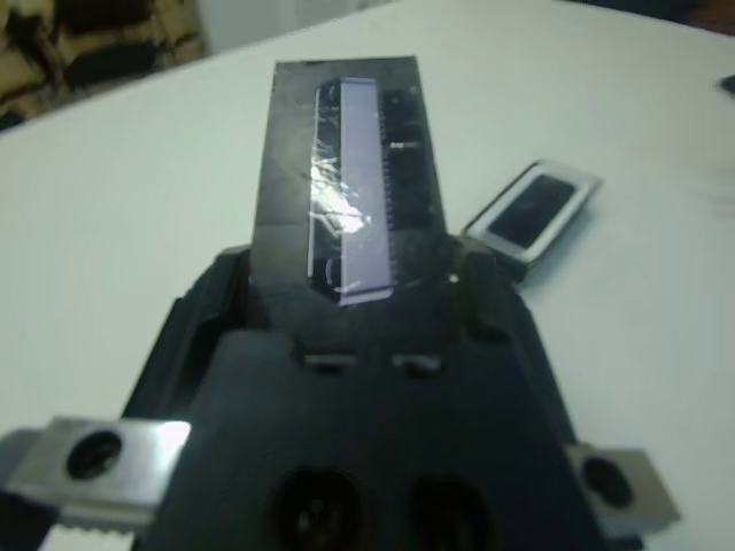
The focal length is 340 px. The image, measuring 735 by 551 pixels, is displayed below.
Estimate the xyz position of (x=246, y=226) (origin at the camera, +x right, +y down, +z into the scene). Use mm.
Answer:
(-84, -41, 271)

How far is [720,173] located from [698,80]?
0.240 meters

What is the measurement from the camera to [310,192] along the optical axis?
103mm

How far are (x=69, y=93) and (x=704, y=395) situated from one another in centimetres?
307.1

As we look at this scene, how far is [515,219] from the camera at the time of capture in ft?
0.759

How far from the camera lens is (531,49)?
49.2cm

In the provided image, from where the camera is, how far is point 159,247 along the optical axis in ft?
0.866

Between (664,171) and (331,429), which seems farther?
(664,171)

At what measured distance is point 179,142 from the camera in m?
0.377

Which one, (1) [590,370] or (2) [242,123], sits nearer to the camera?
(1) [590,370]

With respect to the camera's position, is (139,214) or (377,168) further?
(139,214)

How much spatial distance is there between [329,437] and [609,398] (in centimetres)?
17.9

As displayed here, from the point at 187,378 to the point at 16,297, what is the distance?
0.898 ft

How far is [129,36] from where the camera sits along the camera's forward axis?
2143 mm

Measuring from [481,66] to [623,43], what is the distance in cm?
25.0

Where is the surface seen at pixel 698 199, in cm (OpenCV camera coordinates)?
(27.1, -6.1, 25.5)

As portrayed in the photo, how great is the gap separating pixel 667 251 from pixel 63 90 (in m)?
3.032

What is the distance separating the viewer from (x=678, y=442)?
0.148m

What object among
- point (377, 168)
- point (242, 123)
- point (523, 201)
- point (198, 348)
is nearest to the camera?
point (198, 348)

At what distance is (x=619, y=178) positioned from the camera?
0.913 ft

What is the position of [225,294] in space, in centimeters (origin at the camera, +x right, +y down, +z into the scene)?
(-3.1, 0.4, 8.4)

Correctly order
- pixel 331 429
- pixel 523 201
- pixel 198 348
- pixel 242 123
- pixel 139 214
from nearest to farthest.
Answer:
pixel 331 429
pixel 198 348
pixel 523 201
pixel 139 214
pixel 242 123

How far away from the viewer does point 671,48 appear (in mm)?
481
